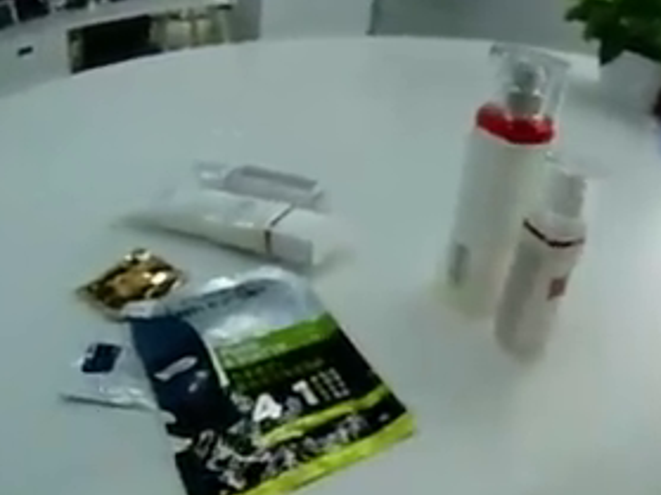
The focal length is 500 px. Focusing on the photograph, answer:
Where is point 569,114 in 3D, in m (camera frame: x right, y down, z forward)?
(0.391, -0.242, 0.767)

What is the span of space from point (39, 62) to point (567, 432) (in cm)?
234.2

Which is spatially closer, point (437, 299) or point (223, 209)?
point (437, 299)

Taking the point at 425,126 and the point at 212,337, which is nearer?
the point at 212,337

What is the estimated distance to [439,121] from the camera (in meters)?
0.636

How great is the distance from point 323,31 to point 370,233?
272.6cm

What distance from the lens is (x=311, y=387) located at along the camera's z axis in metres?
0.257

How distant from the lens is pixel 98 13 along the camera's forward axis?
2225mm

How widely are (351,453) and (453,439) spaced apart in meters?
0.053

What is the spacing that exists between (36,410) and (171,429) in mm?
89

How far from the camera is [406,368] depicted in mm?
273

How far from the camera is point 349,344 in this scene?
0.931ft

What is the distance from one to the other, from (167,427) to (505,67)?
0.829ft

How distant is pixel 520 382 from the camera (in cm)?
26.5

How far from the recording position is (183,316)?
0.981 ft

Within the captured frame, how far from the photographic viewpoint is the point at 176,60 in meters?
0.938

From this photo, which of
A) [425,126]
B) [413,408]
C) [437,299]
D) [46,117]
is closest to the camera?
[413,408]

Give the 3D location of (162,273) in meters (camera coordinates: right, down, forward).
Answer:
(-0.119, 0.014, 0.341)

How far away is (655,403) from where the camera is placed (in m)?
0.249

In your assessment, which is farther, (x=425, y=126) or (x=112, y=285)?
(x=425, y=126)

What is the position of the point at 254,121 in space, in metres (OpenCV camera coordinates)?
(-0.095, -0.156, 0.602)

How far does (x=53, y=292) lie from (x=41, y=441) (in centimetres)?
13.2

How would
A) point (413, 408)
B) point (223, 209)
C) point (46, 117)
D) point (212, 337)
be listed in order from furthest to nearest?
1. point (46, 117)
2. point (223, 209)
3. point (212, 337)
4. point (413, 408)
